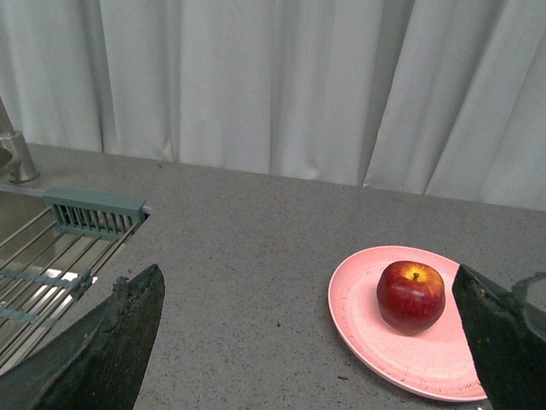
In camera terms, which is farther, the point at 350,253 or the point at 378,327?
the point at 350,253

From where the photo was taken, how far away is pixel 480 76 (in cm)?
56.5

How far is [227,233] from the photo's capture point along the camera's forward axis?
0.581m

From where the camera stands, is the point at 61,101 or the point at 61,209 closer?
the point at 61,209

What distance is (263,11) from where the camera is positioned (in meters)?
0.595

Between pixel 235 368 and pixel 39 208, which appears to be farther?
pixel 39 208

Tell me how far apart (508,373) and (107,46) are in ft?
2.548

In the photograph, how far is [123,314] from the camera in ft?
0.249

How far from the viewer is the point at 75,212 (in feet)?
2.171

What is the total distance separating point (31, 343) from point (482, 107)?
75.9 centimetres

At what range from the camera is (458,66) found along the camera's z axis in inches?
23.09

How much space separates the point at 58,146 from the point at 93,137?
112 millimetres

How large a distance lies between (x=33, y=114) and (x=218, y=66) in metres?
0.484

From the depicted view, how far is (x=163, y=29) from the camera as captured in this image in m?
0.659

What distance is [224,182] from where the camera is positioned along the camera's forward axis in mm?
731

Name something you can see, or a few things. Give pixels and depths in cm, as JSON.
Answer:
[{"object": "teal rack", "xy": [94, 214], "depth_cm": 65.5}, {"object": "metal sink", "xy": [13, 205], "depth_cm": 68.5}]

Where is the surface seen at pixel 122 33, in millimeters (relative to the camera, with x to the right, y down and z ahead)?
(-281, -321, 655)

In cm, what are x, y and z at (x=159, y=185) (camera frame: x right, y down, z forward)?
(-23.1, -3.9, 70.9)
